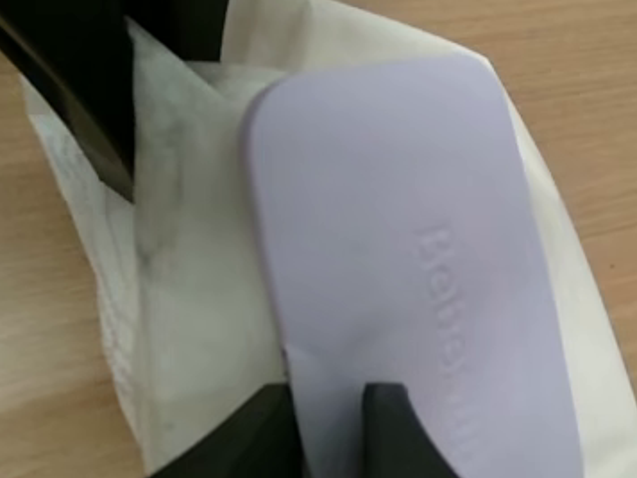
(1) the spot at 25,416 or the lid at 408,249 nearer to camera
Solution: lid at 408,249
